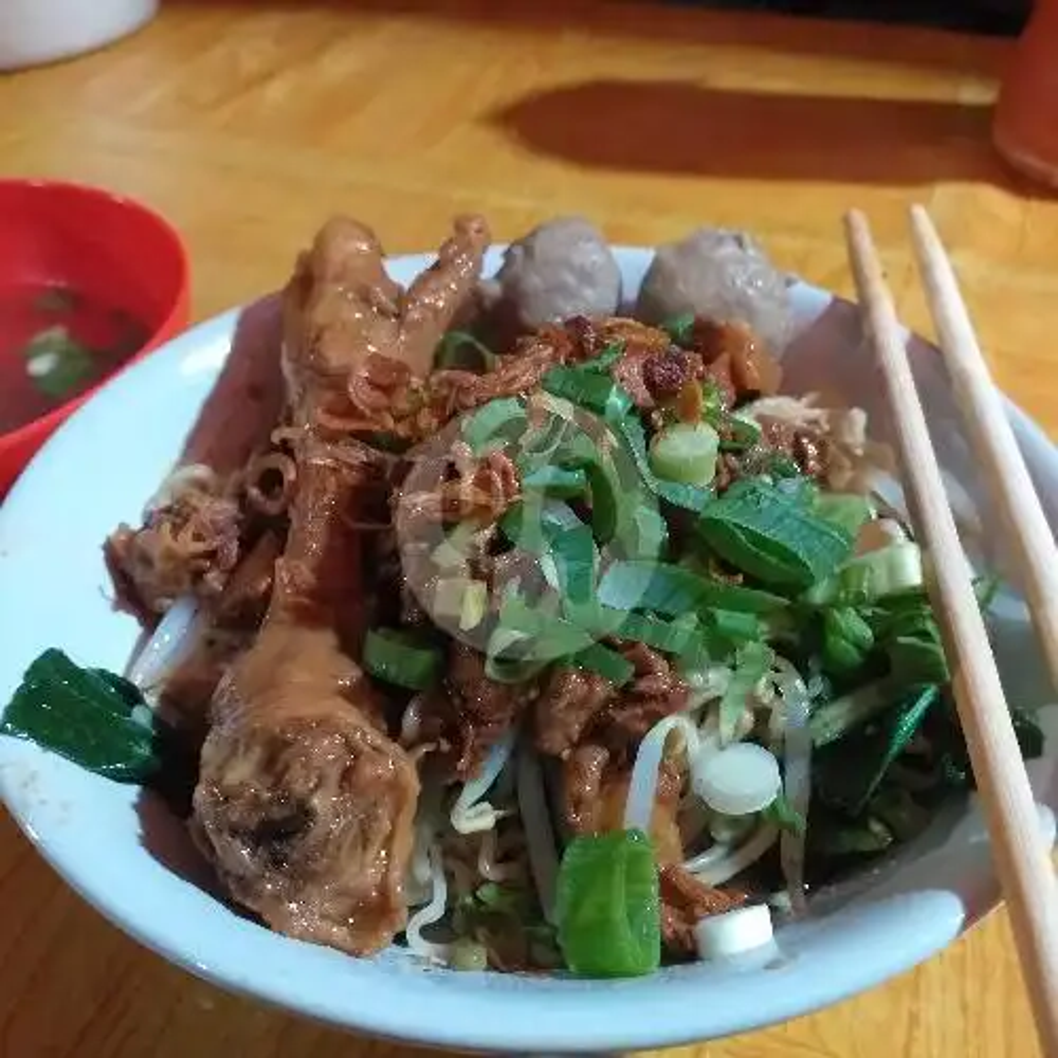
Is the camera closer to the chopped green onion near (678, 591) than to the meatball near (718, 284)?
yes
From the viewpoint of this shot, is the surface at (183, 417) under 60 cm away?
yes
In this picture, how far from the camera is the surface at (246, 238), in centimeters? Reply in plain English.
From the lens, the surface at (246, 238) is about 54.6 cm away.
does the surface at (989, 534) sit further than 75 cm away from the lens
no
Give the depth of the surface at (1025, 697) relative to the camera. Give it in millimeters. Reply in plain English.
Relative to the camera, the surface at (1025, 697) sits at a depth of 343 mm.
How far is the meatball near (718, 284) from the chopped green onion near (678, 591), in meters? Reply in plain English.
The direct distance between the meatball near (718, 284) and the chopped green onion near (678, 591) works out to 0.080 m.
